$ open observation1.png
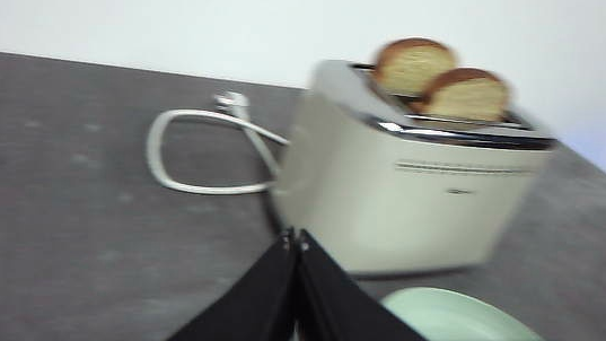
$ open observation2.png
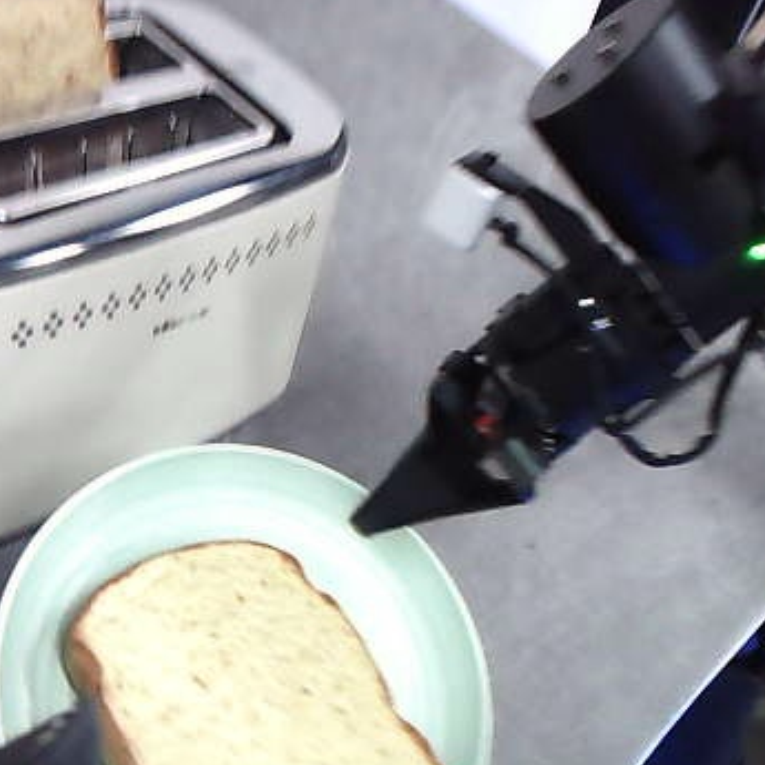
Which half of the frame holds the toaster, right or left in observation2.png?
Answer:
Left
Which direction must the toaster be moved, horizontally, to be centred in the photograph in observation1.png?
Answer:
Left
